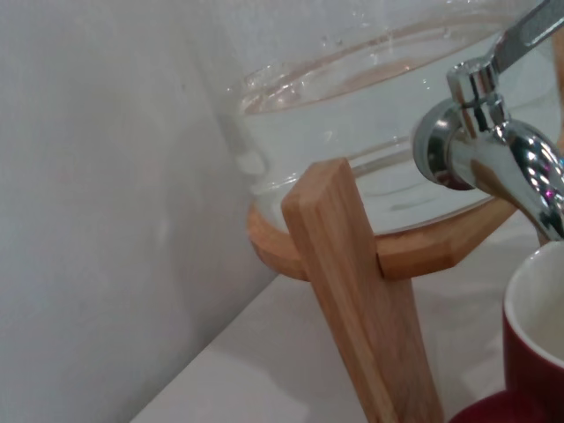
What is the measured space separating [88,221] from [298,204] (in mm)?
184

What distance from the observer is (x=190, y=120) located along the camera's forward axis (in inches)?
14.34

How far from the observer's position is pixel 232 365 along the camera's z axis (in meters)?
0.34

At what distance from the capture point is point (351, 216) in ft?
0.61

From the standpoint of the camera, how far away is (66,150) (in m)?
0.30

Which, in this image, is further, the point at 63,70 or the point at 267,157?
the point at 63,70

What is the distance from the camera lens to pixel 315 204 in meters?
0.17

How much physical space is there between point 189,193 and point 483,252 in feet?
0.65

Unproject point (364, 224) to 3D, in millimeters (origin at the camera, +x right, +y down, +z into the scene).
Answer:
(32, 4, 196)

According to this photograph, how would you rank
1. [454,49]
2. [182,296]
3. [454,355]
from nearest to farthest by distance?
[454,49] < [454,355] < [182,296]

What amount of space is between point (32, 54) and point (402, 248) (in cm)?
21.7

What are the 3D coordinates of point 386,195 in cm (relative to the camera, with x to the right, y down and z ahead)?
(4.2, -0.7, 20.6)

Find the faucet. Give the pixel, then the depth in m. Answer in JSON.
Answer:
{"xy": [493, 149], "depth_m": 0.162}

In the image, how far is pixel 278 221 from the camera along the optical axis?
0.795ft

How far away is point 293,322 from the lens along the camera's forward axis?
35.8cm

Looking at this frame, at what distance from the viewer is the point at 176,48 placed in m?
0.35

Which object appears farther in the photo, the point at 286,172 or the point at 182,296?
the point at 182,296

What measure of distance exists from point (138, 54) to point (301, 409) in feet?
0.75
